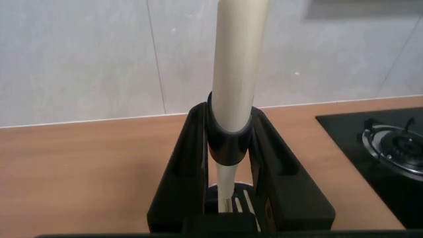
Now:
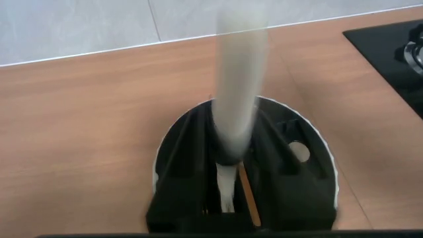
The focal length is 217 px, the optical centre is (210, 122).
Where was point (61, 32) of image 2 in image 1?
[82, 102]
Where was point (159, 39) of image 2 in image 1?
[165, 112]
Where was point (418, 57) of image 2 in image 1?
[373, 142]
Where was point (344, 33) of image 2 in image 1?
[316, 117]
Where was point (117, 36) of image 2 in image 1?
[129, 107]
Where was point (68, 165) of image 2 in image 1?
[77, 226]
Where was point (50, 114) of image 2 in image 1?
[64, 175]
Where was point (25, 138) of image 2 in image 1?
[38, 197]
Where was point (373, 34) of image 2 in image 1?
[338, 120]
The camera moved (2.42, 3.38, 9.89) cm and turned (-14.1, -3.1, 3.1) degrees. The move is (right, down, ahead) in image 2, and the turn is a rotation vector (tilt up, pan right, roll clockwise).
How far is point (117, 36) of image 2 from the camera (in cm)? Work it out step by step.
In image 1: (129, 107)
Lens distortion: small
Without the rotation = (129, 107) rotated by (14.1, 3.1, -3.1) degrees = (137, 56)
Shift in x = 137 - 117 = 20 px
Pixels from centre = 137 - 210 = -73 px
Depth = (focal length × move right - pixels from centre × move ahead) / shift = (217 × 2.42 - (-73) × 9.89) / 20 = (525.14 - (-721.97)) / 20 = 1247.11 / 20 = 62.4 cm
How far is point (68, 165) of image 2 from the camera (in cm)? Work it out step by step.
In image 1: (77, 226)
Lens distortion: small
Without the rotation = (77, 226) rotated by (14.1, 3.1, -3.1) degrees = (106, 170)
Shift in x = 106 - 68 = 38 px
Pixels from centre = 106 - 210 = -104 px
Depth = (focal length × move right - pixels from centre × move ahead) / shift = (217 × 2.42 - (-104) × 9.89) / 38 = (525.14 - (-1028.56)) / 38 = 1553.7 / 38 = 40.9 cm
